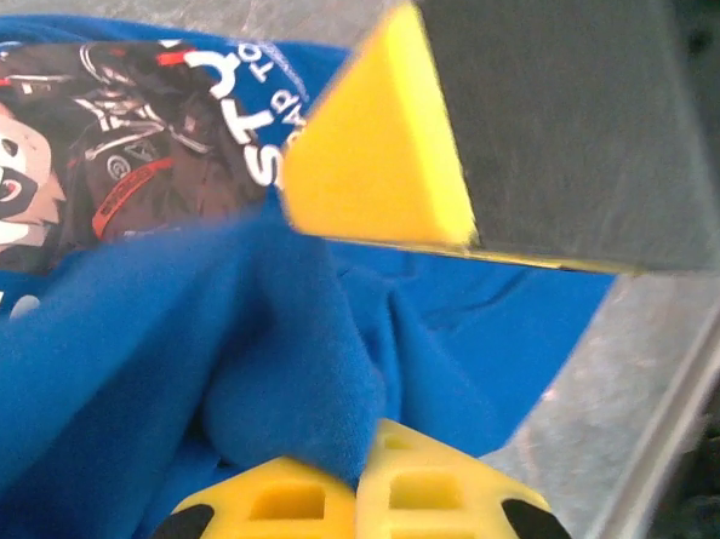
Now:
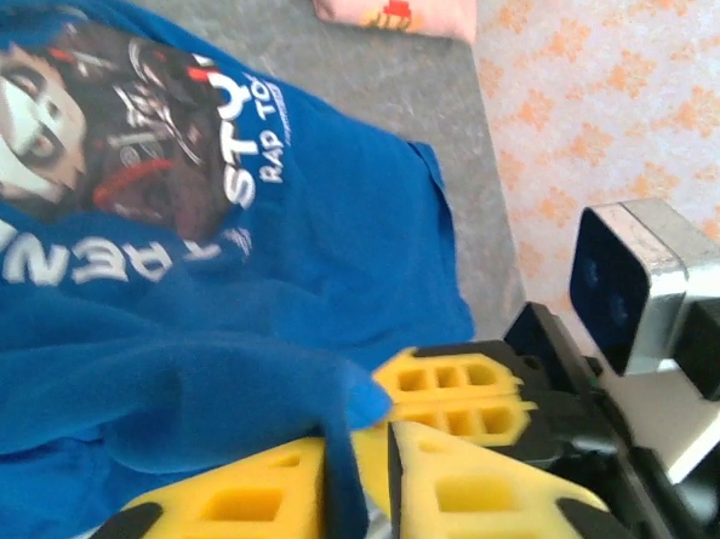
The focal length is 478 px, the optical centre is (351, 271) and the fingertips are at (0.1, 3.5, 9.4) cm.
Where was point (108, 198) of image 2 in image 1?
[110, 225]
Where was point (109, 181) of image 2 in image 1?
[104, 204]
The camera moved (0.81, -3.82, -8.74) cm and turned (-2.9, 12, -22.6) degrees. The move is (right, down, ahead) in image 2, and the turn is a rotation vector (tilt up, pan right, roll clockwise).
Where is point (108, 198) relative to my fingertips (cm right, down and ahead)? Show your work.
Match in image 1: (110, 225)
Lens distortion: small
Without the rotation = (110, 225) rotated by (2.9, -12, 22.6) degrees = (15, 69)
Shift in y = 69 − 198 = -129 px
Pixels from centre = 69 − 271 = -202 px
Depth = (focal length × move down − pixels from centre × move ahead) / shift = (478 × (-3.82) − (-202) × (-8.74)) / (-129) = (-1825.96 − 1765.48) / (-129) = -3591.44 / (-129) = 27.8 cm
Right of the camera = (x − centre x) × depth / focal length = (108 − 351) × 27.8 / 478 = -14.1 cm
Down from the camera = (y − centre y) × depth / focal length = (198 − 271) × 27.8 / 478 = -4.2 cm
From the fingertips = (right, down, depth) − fingertips = (-14.1, -4.2, 27.8) − (0.1, 3.5, 9.4) = (-14.2, -7.7, 18.4) cm
Between the fingers? no
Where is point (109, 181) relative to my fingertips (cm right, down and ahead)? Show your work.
Match in image 1: (104, 204)
Lens distortion: small
Without the rotation = (104, 204) rotated by (2.9, -12, 22.6) degrees = (17, 43)
Shift in y = 43 − 181 = -138 px
Pixels from centre = 43 − 271 = -228 px
Depth = (focal length × move down − pixels from centre × move ahead) / shift = (478 × (-3.82) − (-228) × (-8.74)) / (-138) = (-1825.96 − 1992.72) / (-138) = -3818.68 / (-138) = 27.7 cm
Right of the camera ≈ -14.2 cm
Down from the camera ≈ -5.3 cm
From the fingertips = (right, down, depth) − fingertips = (-14.2, -5.3, 27.7) − (0.1, 3.5, 9.4) = (-14.3, -8.8, 18.3) cm
Between the fingers? no
